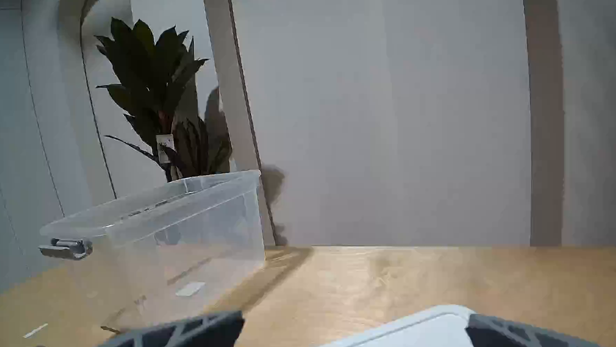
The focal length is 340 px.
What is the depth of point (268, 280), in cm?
52.5
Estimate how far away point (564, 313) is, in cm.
33.6
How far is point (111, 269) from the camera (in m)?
0.347
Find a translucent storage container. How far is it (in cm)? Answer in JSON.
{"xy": [153, 256], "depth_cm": 37.6}
